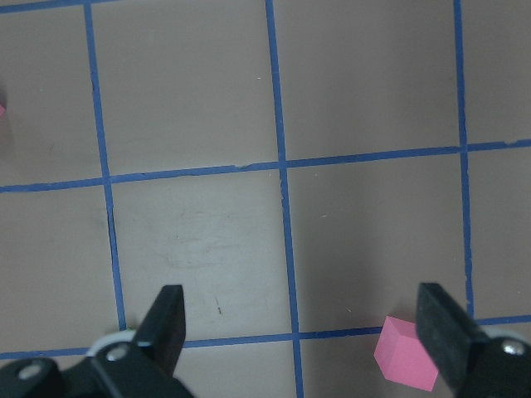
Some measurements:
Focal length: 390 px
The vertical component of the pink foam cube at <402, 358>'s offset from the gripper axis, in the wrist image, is 22 centimeters down.
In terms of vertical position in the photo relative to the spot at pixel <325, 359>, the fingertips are further up.
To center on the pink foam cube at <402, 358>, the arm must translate right.
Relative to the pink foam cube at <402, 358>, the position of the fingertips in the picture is higher.
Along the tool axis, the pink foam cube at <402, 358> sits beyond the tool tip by 28 centimeters.
